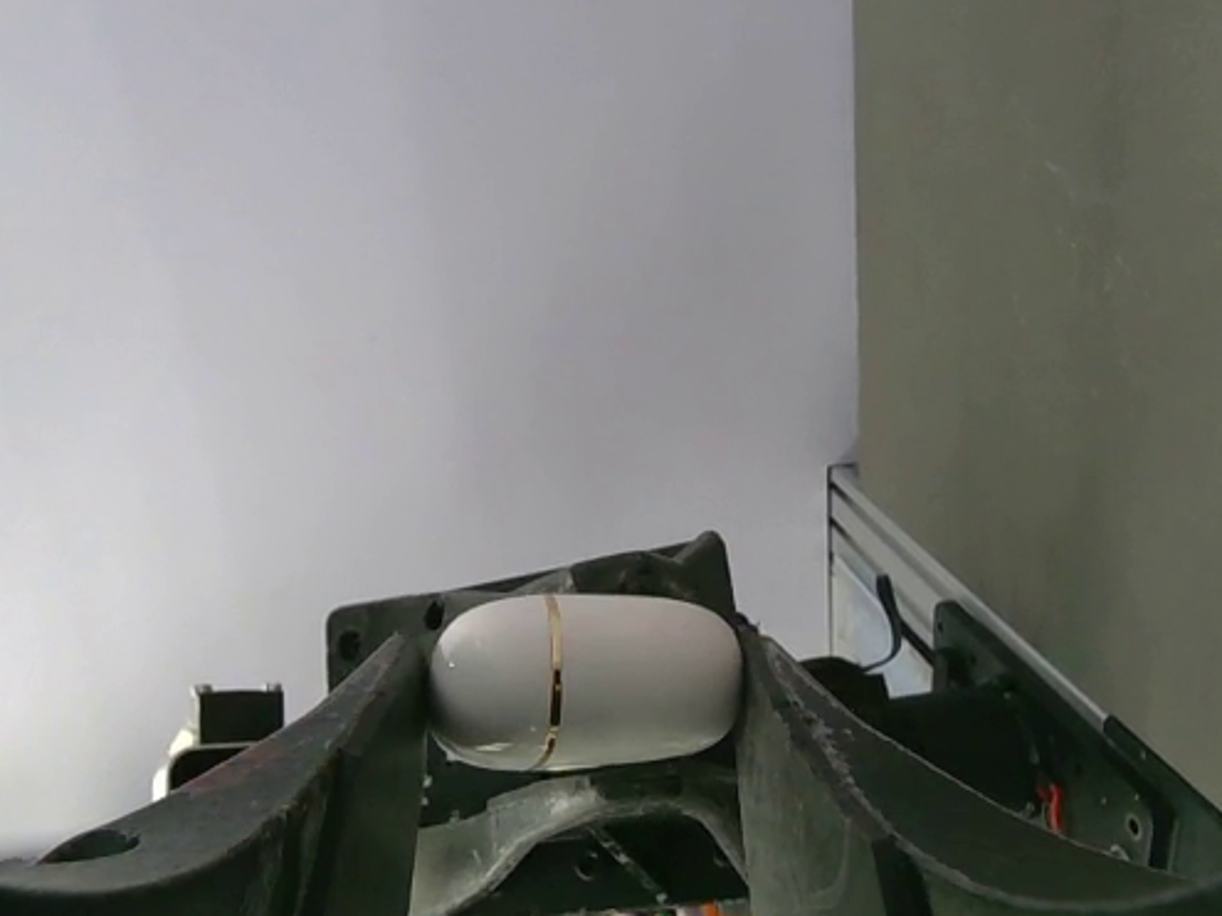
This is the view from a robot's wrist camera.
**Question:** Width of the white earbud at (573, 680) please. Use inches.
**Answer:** 0.9 inches.

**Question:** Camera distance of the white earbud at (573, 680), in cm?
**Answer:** 12.5 centimetres.

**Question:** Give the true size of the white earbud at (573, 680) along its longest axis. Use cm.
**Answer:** 4.1 centimetres.

